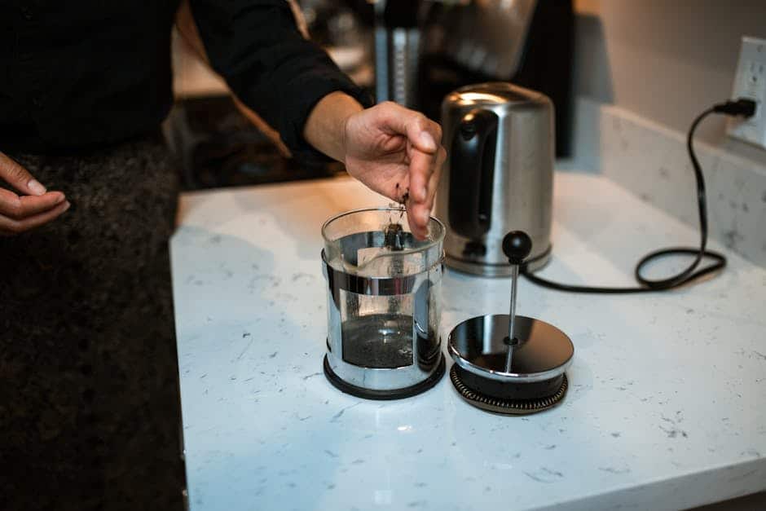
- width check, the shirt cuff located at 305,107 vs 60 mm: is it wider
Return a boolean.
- true
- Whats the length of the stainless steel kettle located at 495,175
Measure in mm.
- approx. 218 mm
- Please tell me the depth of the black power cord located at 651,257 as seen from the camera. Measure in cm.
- approx. 126.9 cm
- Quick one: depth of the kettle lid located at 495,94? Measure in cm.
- approx. 119.4 cm
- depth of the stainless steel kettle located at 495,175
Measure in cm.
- approx. 119.6 cm
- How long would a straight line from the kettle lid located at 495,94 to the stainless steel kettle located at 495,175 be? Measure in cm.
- approx. 9.1 cm
